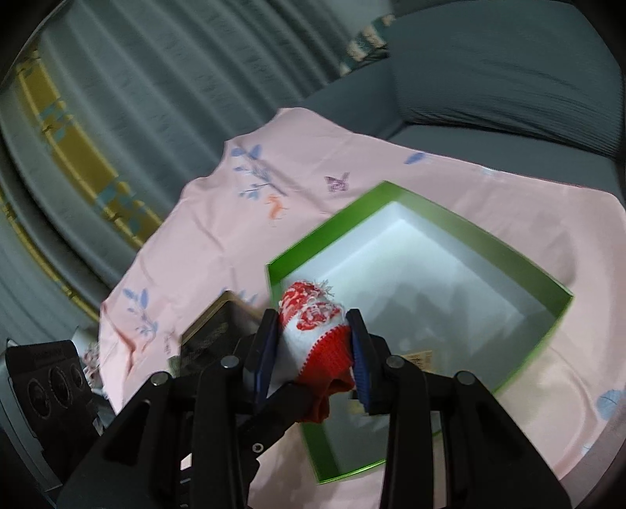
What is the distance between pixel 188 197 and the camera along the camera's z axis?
0.611 m

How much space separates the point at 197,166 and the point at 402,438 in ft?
3.607

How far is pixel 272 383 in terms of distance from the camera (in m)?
0.101

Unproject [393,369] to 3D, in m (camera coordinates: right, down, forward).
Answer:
(0.027, 0.038, 0.072)

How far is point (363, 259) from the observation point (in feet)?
1.059

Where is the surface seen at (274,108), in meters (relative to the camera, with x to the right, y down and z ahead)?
(-0.182, -0.676, 0.936)

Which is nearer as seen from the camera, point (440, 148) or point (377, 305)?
point (377, 305)

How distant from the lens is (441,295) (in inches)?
8.73

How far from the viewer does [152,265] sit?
1.960ft

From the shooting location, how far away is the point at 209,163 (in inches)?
36.01

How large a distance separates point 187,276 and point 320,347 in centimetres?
61.5

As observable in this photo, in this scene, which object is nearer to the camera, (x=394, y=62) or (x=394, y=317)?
(x=394, y=317)

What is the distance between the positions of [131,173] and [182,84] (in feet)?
1.463

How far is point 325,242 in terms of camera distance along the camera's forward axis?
1.045 feet

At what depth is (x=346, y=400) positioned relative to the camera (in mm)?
198

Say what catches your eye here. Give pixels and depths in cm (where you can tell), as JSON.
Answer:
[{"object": "pink printed cloth", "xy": [234, 243], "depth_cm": 58.4}, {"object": "rolled red-and-white sock", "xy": [313, 332], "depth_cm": 9.5}, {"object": "open green box", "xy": [324, 235], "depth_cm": 31.4}, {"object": "small printed card", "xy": [419, 358]}, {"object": "grey sofa", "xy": [508, 78]}]

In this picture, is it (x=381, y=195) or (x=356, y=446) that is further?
(x=381, y=195)

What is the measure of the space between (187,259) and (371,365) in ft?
2.100
